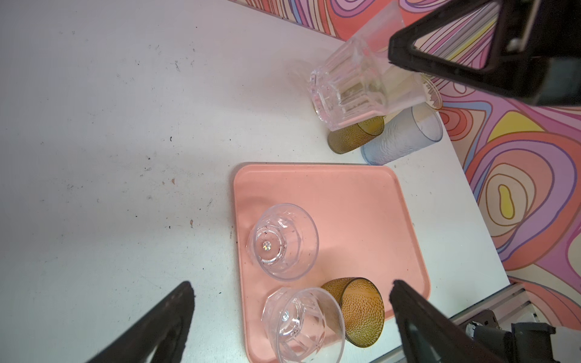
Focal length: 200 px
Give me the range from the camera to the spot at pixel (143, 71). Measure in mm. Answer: 327
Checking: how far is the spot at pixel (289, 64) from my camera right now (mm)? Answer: 475
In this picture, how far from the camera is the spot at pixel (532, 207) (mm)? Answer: 547
